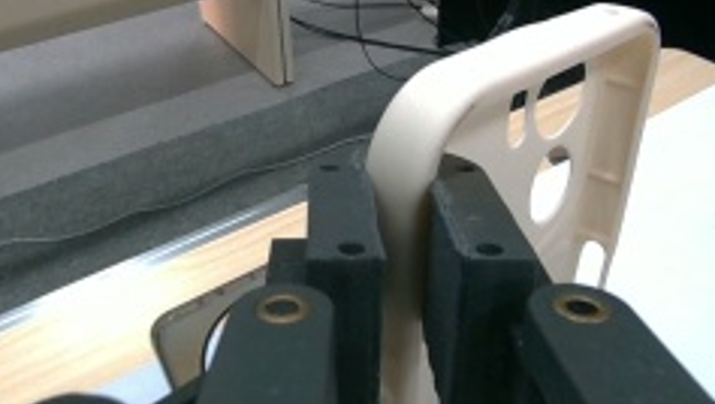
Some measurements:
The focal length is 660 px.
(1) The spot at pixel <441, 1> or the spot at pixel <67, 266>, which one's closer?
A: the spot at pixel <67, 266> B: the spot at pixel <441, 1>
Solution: A
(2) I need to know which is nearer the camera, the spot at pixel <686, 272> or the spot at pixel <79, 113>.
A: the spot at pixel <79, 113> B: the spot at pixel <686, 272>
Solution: B
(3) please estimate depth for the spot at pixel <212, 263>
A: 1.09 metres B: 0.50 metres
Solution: B
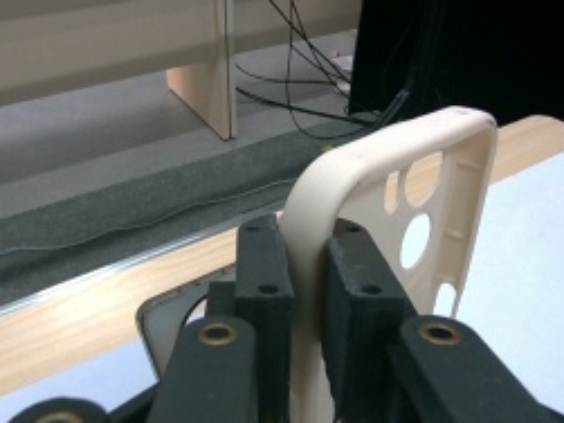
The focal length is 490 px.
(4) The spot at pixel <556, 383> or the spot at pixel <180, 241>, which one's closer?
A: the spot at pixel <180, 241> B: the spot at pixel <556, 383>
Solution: B
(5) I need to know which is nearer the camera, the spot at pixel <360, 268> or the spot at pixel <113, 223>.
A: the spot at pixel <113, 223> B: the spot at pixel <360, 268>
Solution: B
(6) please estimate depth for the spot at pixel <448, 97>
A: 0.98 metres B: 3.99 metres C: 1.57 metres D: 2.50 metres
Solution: C
